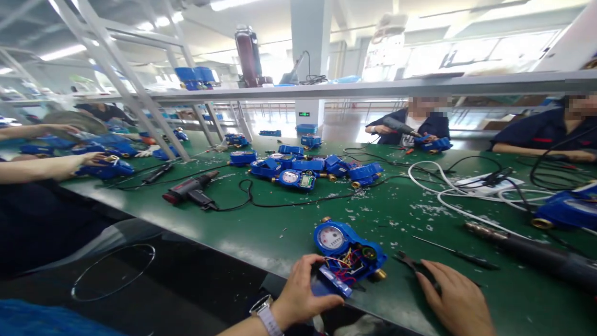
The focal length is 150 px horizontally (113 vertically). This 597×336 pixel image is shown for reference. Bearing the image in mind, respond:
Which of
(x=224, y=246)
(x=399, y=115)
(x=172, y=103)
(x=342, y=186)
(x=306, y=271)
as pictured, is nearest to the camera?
(x=306, y=271)

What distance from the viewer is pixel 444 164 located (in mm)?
832

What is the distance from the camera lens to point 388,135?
117.2 cm

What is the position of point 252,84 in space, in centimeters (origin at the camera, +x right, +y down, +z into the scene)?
(-17.2, -41.7, 57.6)

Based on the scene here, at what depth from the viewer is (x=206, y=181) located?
0.661m

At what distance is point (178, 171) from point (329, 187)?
2.747 ft

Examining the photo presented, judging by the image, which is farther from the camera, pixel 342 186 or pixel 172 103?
pixel 172 103

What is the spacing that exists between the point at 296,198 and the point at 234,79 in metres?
0.638

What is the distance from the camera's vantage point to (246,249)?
15.44 inches

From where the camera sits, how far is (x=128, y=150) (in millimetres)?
1010

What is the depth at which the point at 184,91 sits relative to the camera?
26.41 inches

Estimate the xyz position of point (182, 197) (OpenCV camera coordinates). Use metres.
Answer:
(-0.440, 0.148, 0.557)

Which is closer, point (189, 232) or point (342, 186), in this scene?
point (189, 232)

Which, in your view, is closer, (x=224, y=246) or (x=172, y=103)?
(x=224, y=246)

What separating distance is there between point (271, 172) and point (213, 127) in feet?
2.548

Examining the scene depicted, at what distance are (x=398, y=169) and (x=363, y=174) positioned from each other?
0.972 feet

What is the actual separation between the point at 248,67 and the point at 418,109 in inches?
41.47

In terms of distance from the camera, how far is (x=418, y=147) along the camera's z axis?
3.356 feet

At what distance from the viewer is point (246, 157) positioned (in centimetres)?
79.7

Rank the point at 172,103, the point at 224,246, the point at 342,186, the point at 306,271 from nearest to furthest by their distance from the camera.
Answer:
the point at 306,271, the point at 224,246, the point at 342,186, the point at 172,103

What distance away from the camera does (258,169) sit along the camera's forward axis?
2.216ft

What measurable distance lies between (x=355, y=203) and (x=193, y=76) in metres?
0.936

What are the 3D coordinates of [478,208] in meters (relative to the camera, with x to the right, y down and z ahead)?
(0.631, 0.188, 0.525)
